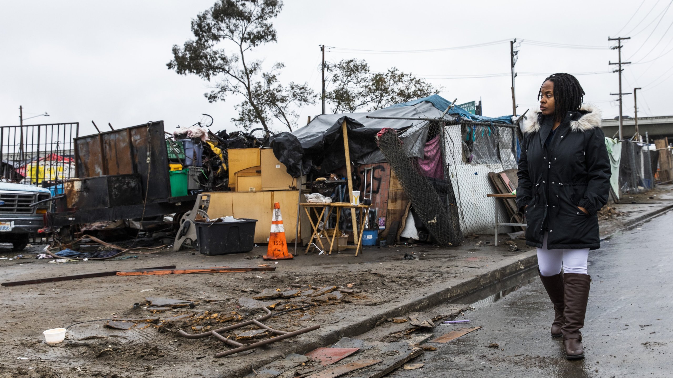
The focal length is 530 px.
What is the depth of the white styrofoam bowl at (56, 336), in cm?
404.7
